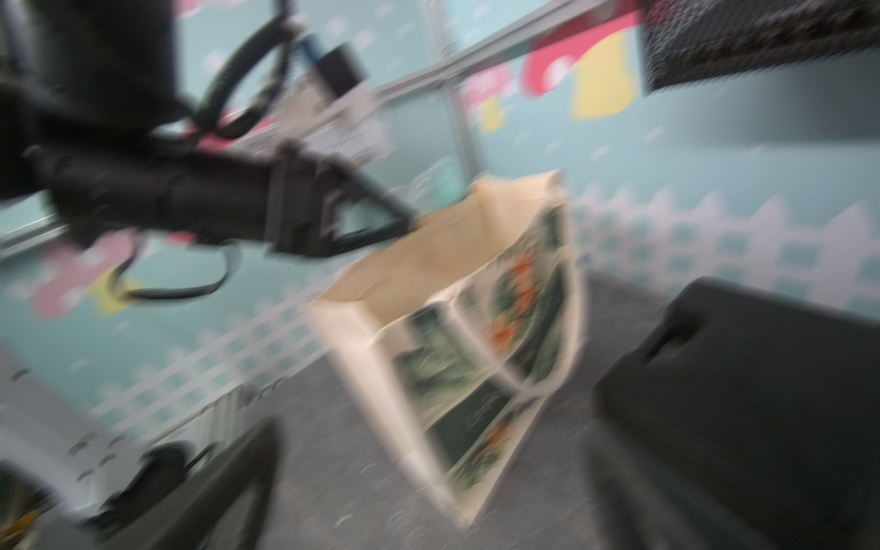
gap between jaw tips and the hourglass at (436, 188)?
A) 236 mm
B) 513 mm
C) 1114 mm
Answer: A
